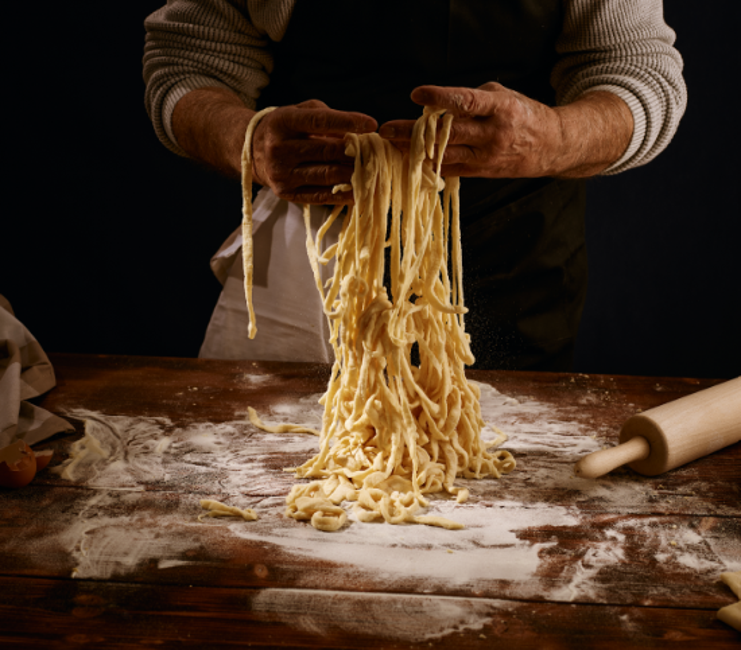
**Please tell me the depth of the dough scrap @ (225, 510) as seen from the camera.**
1.017 meters

**Measure how far the surface at (491, 18) and the surface at (99, 548) are from each other.**
0.822 meters

**2 meters — is the egg noodle dough @ (380, 334) closer than that to the camera?**
yes

**What's the distance from my viewpoint to the ribbed cuff @ (636, 127)?**
1.294 meters

**Distance of the surface at (491, 18) from camera < 1 meter?**
no

**From where this photo was taken, how far away is the white cloth @ (272, 290)?**
1.459 meters

**Which is nearest the camera out of the surface at (659, 428) and the surface at (185, 14)?**
the surface at (659, 428)

